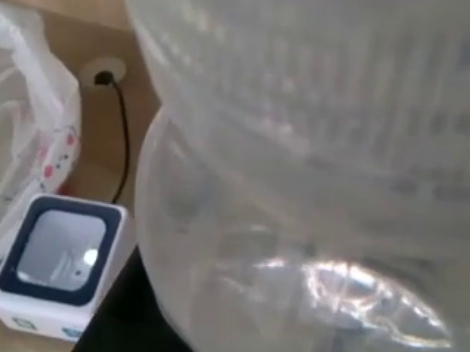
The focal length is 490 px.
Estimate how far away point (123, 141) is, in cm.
57.3
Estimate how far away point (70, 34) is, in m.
0.705
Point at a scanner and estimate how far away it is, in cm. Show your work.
Pixel: (58, 268)
Edge pixels: (33, 331), (91, 202)
Span in the image = √((91 − 33)² + (331 − 202)²) = 141 px
True span ≈ 12.7 cm
Distance from the camera = focal length × true span ÷ span in the image = 490 × 12.7 ÷ 141 = 44.1 cm
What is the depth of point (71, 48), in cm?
69.2
